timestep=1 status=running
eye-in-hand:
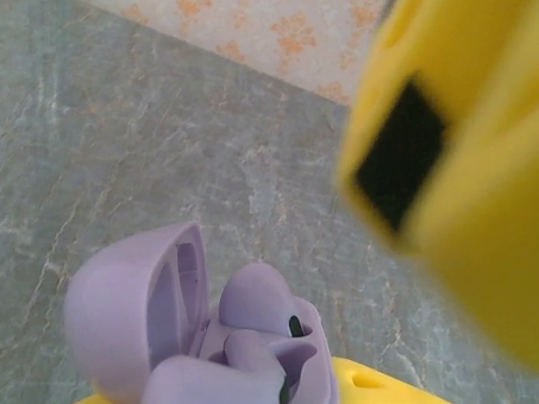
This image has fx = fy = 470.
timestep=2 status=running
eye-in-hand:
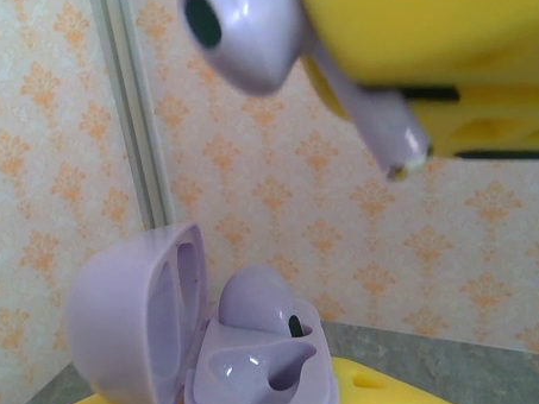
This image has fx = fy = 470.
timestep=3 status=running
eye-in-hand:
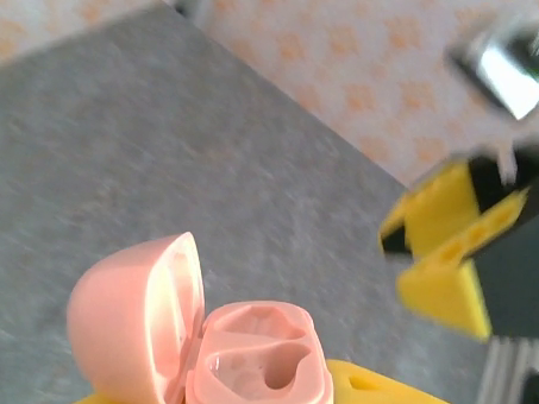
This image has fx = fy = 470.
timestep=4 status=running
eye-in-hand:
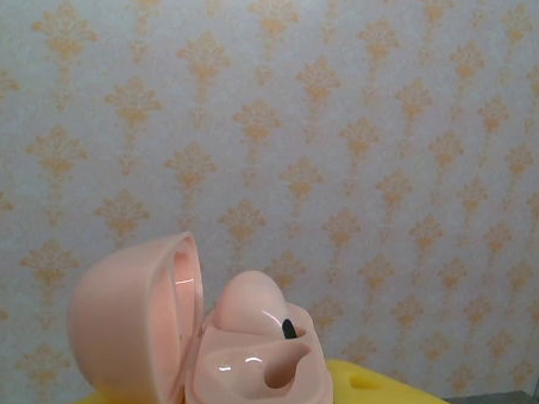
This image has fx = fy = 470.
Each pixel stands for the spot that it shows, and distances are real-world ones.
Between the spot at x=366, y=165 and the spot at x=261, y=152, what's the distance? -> 0.150 meters
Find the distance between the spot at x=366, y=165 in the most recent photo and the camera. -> 0.626 meters
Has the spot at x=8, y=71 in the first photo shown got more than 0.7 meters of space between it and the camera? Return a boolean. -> false
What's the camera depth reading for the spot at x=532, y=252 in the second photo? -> 0.562 meters
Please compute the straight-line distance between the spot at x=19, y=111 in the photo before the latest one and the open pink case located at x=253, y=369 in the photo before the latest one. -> 0.564 meters
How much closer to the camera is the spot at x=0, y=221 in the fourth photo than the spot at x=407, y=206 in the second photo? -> 0.118 meters
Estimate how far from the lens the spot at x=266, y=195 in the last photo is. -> 0.584 meters
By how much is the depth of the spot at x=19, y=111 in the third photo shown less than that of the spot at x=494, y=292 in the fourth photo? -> 0.235 meters
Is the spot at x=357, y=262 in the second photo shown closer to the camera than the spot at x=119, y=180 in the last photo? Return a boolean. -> false
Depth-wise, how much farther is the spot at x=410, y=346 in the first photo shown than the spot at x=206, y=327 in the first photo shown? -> 0.199 meters
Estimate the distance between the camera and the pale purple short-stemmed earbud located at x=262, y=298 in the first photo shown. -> 0.080 meters
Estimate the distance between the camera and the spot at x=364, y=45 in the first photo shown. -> 0.553 meters
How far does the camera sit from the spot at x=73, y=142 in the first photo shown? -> 0.342 meters
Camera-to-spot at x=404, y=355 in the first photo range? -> 0.272 meters
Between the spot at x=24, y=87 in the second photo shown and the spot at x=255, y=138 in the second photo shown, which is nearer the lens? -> the spot at x=24, y=87 in the second photo shown
